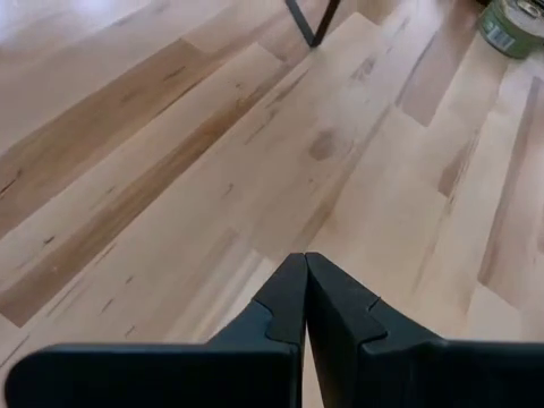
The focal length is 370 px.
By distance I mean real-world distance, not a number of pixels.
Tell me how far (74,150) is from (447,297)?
0.275 metres

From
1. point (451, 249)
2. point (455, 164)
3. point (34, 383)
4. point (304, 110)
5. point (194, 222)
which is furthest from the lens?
point (455, 164)

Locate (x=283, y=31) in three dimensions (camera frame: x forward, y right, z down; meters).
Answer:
(0.357, 0.011, -0.168)

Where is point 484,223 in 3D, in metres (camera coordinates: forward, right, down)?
(0.310, 0.181, 0.017)

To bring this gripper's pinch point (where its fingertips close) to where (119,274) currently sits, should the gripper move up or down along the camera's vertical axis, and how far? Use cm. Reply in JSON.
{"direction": "down", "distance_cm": 2.0}

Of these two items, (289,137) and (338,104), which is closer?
(289,137)

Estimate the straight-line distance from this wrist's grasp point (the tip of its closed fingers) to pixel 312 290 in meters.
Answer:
0.025

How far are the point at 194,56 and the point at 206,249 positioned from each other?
17.2 centimetres

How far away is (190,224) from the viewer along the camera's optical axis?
0.769 feet

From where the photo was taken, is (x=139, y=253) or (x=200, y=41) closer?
(x=139, y=253)

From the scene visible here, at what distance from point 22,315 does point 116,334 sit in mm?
47

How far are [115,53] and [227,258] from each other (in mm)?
185

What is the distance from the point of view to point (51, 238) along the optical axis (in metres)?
0.207

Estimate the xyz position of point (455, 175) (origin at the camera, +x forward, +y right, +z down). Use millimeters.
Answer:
(328, 164, -26)

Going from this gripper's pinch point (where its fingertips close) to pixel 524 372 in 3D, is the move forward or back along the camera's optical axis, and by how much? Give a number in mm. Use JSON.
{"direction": "back", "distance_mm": 74}

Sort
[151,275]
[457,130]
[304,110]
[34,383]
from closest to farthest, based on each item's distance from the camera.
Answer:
1. [34,383]
2. [151,275]
3. [304,110]
4. [457,130]

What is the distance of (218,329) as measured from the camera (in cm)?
20.9

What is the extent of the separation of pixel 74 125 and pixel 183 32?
131 millimetres

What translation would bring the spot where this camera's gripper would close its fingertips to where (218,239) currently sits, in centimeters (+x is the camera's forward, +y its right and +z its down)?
(12.6, -4.5, 0.3)

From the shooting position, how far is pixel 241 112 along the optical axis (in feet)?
0.956

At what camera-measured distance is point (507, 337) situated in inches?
10.30

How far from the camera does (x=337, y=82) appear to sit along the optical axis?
34.3cm

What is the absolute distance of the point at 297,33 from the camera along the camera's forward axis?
0.361m

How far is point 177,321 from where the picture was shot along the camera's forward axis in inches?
8.08

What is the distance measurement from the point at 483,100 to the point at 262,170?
0.937 ft

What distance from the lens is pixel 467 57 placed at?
1.422 ft

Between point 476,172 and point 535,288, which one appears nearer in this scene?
point 535,288
